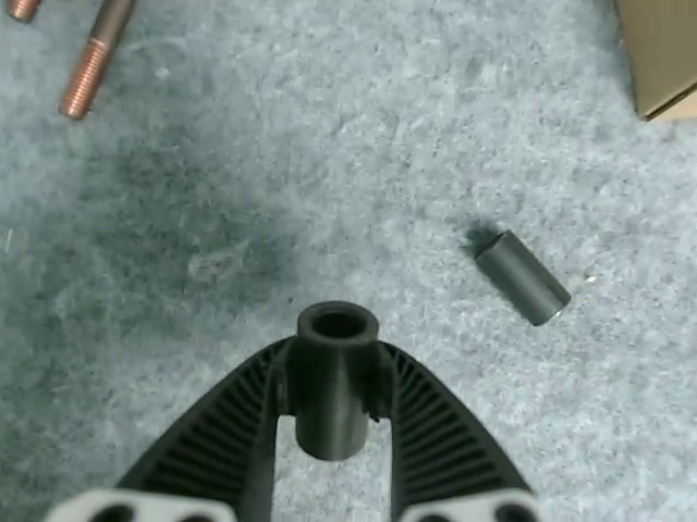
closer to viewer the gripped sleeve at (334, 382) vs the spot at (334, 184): gripped sleeve at (334, 382)
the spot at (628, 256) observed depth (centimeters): 19.4
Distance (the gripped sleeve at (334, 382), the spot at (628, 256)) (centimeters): 14.3
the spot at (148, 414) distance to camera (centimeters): 17.4
